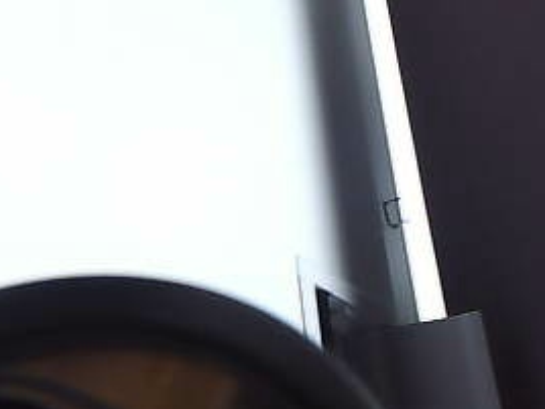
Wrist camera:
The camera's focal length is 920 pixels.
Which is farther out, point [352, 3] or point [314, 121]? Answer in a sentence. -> Point [352, 3] is further.
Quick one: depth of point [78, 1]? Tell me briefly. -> Somewhere near 371 mm.
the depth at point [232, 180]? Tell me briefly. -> 441 mm.
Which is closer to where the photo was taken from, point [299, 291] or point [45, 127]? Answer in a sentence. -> Pretty sure it's point [45, 127].
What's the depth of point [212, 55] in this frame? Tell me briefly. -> About 462 mm from the camera.
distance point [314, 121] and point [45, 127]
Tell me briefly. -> 253 mm
